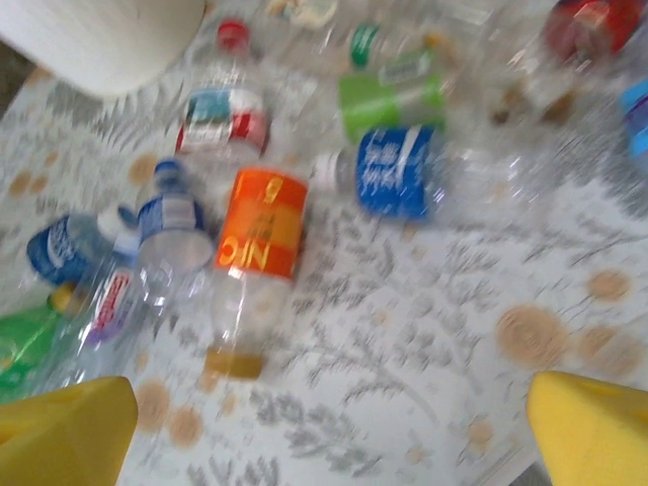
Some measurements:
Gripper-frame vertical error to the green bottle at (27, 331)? Down 5.5 inches
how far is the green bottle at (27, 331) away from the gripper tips About 14.0 inches
